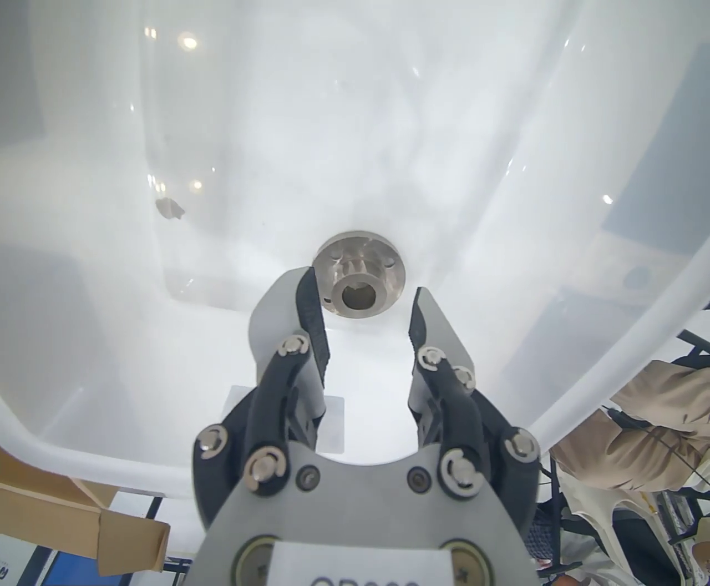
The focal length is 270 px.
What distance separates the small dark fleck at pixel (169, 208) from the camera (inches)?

5.2

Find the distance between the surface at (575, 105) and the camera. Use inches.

4.5

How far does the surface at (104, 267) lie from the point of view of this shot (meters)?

0.144

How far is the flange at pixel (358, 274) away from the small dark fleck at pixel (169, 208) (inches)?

4.0

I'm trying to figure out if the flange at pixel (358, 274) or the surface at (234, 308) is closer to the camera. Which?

flange at pixel (358, 274)

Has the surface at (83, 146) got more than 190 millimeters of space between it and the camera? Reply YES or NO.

NO.

